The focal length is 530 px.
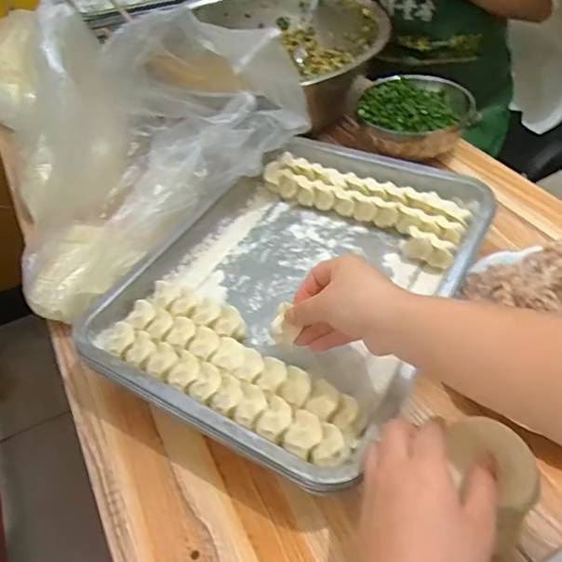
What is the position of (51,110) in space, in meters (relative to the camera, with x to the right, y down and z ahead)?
(-0.293, -0.218, 0.671)

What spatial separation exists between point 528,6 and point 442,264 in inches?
23.68

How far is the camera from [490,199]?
22.22 inches

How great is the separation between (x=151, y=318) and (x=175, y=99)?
0.293 m

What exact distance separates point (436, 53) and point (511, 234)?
0.525 metres

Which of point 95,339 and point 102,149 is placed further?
point 102,149

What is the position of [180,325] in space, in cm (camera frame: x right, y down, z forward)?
(-9.5, 4.2, 50.2)

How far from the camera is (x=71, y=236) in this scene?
1.903 ft

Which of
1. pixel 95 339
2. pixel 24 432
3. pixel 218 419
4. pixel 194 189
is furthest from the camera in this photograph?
pixel 24 432

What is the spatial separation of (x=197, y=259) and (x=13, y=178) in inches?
14.54

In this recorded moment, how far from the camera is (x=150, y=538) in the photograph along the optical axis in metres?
0.410

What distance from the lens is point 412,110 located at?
721mm

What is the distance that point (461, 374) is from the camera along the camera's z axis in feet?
1.072

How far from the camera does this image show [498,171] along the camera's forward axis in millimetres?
697

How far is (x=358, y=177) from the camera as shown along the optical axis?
63.9 cm

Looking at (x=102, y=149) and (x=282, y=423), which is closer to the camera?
(x=282, y=423)

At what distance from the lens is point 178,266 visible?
56.5cm

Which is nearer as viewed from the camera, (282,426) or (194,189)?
(282,426)

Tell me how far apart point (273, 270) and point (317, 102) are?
0.318 metres

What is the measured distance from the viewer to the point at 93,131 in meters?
0.692

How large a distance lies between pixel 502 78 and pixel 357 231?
0.650m

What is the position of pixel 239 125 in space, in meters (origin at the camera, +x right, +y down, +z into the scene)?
(-0.047, -0.178, 0.602)

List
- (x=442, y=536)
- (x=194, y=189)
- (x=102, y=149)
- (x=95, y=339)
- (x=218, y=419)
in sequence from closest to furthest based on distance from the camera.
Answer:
(x=442, y=536) < (x=218, y=419) < (x=95, y=339) < (x=194, y=189) < (x=102, y=149)
